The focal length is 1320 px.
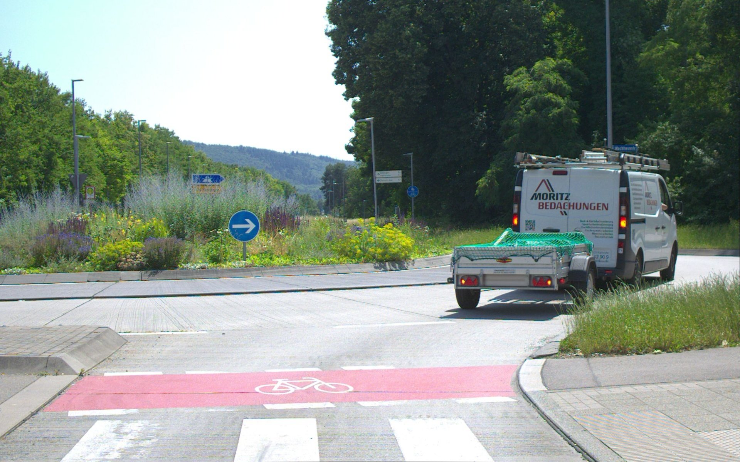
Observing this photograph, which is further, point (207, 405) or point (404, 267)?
point (404, 267)

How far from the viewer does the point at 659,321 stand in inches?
512

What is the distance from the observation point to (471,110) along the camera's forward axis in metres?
71.9

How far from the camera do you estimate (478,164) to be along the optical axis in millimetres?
73020

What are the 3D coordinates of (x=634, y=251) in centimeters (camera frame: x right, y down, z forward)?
(396, 37, 1961)

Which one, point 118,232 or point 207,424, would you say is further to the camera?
point 118,232

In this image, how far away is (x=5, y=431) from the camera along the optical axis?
874 cm

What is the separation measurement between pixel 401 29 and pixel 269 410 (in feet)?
197

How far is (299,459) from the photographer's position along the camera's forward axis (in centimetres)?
794

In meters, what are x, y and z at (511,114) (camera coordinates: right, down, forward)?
(7.81, -6.02, 71.63)

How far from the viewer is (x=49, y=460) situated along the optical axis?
25.7 feet

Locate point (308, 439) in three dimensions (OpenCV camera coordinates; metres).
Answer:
(-0.38, 1.37, 8.52)

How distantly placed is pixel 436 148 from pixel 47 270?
172 ft

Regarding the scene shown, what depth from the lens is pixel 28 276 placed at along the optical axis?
23.5 metres

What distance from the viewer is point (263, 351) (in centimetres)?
1358

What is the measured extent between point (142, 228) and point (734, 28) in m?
28.3

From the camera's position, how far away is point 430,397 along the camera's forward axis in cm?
1041

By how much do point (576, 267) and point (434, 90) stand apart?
5238 centimetres

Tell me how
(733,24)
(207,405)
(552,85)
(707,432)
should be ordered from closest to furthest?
1. (707,432)
2. (207,405)
3. (733,24)
4. (552,85)

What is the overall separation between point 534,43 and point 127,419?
61199 mm

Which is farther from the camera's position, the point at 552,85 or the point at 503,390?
the point at 552,85

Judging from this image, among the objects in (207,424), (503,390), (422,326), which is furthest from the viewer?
(422,326)

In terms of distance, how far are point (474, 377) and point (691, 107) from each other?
4491 cm
